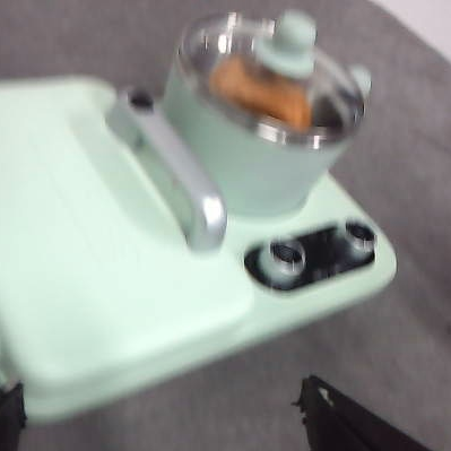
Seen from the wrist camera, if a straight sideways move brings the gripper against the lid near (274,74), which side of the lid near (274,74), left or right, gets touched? Left
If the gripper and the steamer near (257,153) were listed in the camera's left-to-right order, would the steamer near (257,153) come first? No
